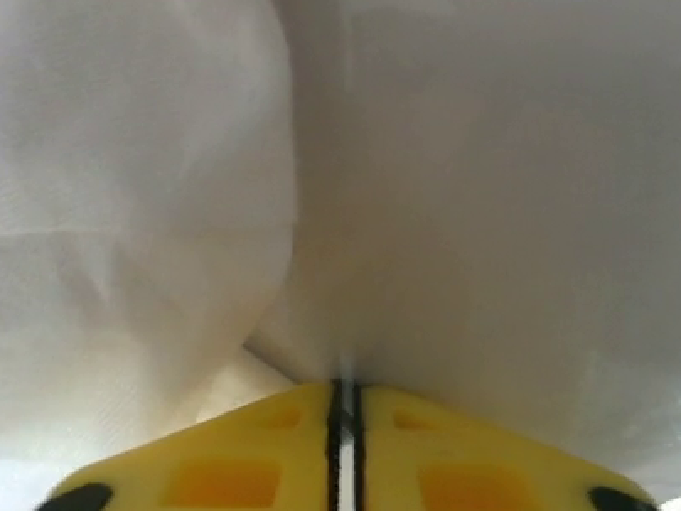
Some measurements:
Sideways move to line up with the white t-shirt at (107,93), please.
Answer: 0.028 meters to the left
